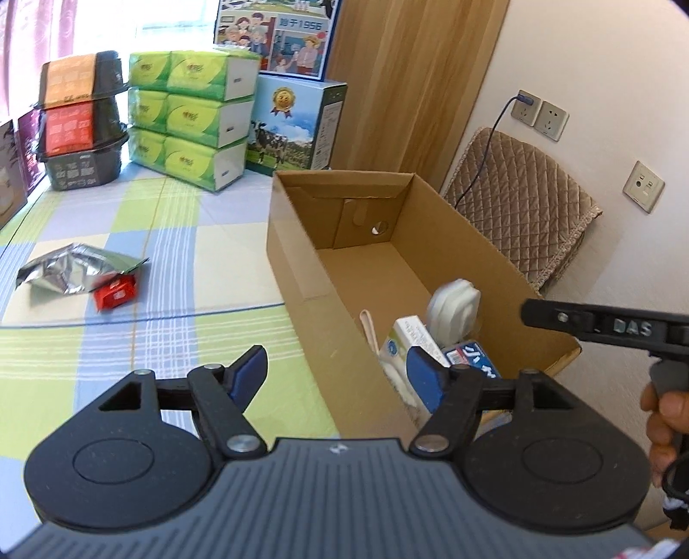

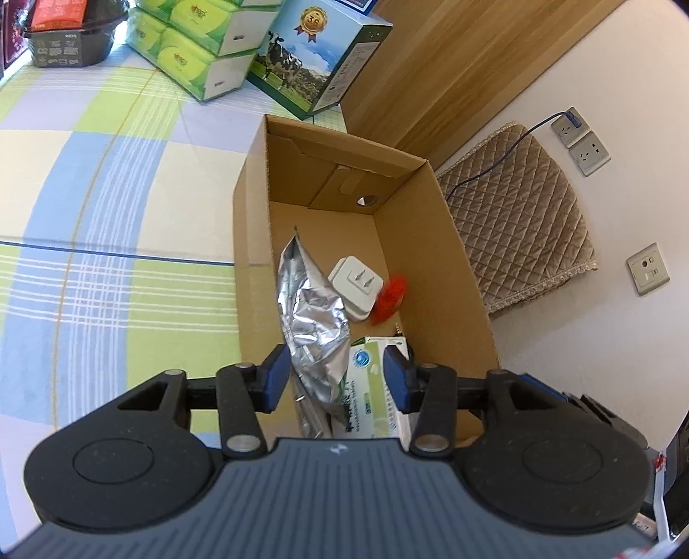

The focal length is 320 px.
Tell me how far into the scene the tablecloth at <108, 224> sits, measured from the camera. It's roughly 275 millimeters from the lens.
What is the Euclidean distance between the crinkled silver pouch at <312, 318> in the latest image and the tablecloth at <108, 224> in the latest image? Straight line: 240 millimeters.
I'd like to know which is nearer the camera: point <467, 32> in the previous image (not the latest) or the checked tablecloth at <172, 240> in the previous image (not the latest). That would be the checked tablecloth at <172, 240> in the previous image (not the latest).
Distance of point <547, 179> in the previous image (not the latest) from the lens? Roughly 614 millimeters from the viewpoint.
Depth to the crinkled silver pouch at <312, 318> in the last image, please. The camera is 283 millimeters from the crinkled silver pouch at <312, 318> in the last image.
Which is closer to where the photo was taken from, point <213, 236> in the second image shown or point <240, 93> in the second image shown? I'd say point <213, 236> in the second image shown.
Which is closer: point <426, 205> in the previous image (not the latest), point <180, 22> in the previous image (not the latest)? Point <426, 205> in the previous image (not the latest), I think.
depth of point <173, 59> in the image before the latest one Depth: 395 millimeters.
